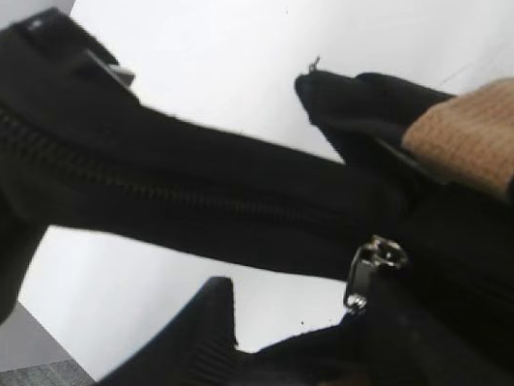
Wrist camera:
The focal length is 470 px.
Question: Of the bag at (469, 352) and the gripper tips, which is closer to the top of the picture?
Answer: The gripper tips are closer to the top edge than the bag at (469, 352).

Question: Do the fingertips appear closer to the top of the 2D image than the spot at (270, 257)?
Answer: No.

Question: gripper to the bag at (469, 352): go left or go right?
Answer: My answer: right.

